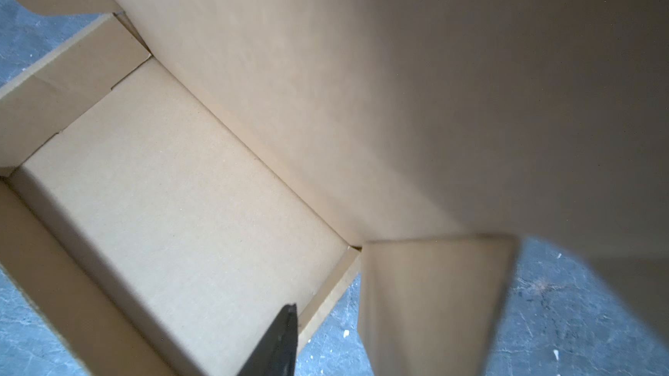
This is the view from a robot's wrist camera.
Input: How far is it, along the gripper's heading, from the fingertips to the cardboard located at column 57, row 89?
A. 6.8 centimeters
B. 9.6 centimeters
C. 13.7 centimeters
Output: C.
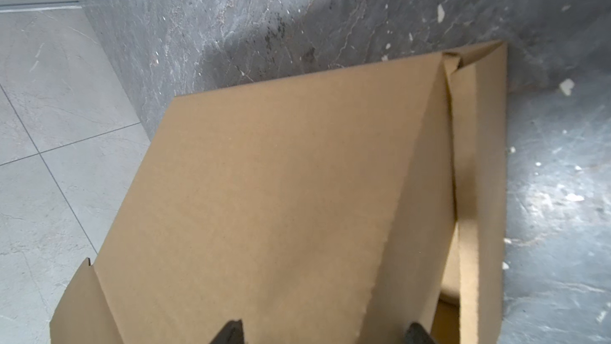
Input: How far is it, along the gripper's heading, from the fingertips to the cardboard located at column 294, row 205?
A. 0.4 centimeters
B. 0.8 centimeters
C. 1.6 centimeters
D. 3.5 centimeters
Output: D.
